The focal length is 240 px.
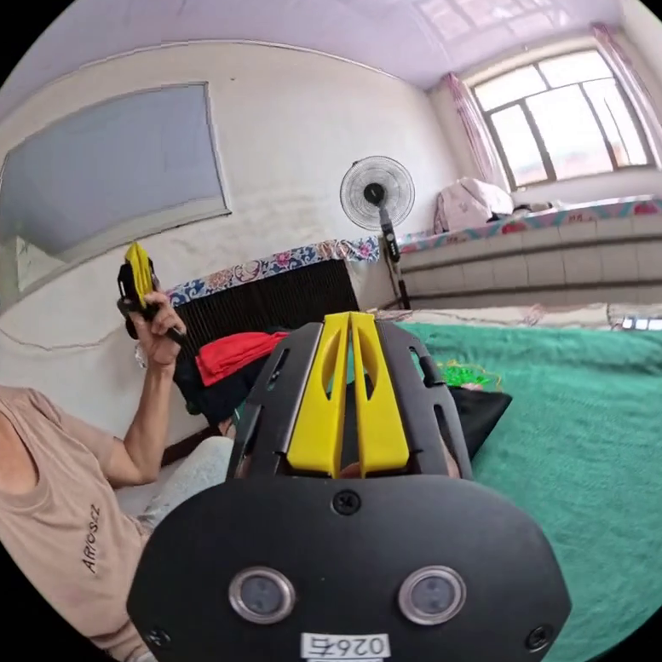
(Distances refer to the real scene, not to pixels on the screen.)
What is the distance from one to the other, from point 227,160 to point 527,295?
7.131 ft

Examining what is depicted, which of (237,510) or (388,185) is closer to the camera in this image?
(237,510)

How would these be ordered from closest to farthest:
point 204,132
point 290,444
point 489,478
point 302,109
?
point 290,444 < point 489,478 < point 204,132 < point 302,109

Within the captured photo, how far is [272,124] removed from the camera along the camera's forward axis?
1398 millimetres

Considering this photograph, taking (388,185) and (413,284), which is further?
(413,284)

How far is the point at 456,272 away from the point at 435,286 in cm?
21.9

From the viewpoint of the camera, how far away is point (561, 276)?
3.147 feet

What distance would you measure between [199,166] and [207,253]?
23.53 inches

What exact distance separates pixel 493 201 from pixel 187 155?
112.03 inches

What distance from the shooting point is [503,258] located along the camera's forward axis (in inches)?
48.06

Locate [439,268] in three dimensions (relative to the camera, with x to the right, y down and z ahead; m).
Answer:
(0.800, -0.462, 1.626)

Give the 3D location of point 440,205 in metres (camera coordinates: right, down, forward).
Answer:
(1.189, -1.388, 2.255)

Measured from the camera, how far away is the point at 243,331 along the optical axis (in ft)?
4.497

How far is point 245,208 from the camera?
55.88 inches

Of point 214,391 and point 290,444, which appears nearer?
point 290,444

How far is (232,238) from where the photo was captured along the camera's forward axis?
1.399 meters

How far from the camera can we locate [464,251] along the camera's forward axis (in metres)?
1.409

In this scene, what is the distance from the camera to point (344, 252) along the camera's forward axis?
166.0 centimetres

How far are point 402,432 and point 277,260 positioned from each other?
4.878 ft

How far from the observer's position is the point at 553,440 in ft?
0.833

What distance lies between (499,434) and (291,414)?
431mm

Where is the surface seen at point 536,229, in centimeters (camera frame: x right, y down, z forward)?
(117.3, -58.0, 97.8)

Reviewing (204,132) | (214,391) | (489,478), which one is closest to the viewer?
(489,478)
